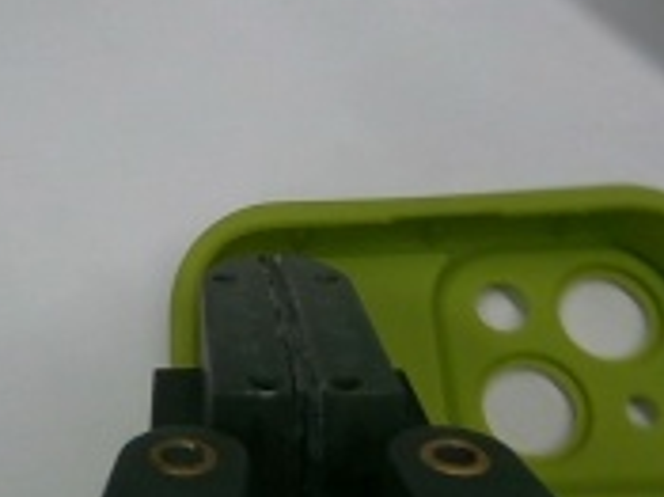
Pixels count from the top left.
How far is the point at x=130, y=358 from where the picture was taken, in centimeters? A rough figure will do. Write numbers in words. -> Twelve centimetres.
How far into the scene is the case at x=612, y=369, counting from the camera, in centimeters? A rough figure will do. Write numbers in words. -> Twelve centimetres.
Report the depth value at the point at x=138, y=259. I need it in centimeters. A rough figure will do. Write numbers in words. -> Thirteen centimetres.
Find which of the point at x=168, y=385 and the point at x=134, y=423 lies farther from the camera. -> The point at x=134, y=423.
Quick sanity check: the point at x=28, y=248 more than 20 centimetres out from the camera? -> Nope.
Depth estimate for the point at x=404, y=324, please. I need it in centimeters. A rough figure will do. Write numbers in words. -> Eleven centimetres.
